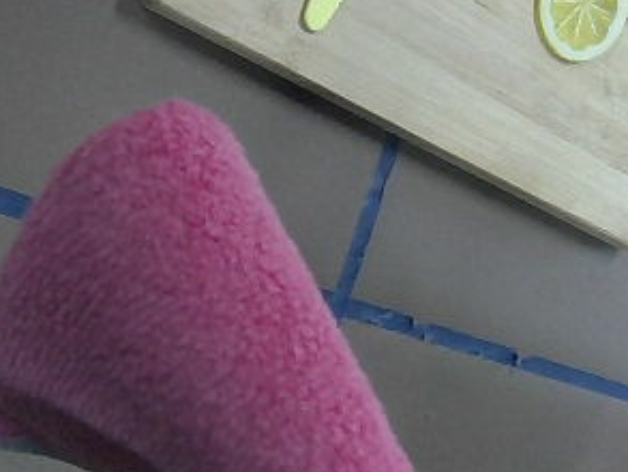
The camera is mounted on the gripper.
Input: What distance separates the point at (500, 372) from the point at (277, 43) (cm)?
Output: around 23.2 centimeters
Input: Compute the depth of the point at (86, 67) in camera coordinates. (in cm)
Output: around 39.5 centimeters
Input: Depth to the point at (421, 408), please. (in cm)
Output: around 51.9 centimeters
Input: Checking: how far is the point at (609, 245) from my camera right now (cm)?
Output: around 57.5 centimeters
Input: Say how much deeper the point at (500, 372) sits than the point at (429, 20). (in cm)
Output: around 8.5 centimeters
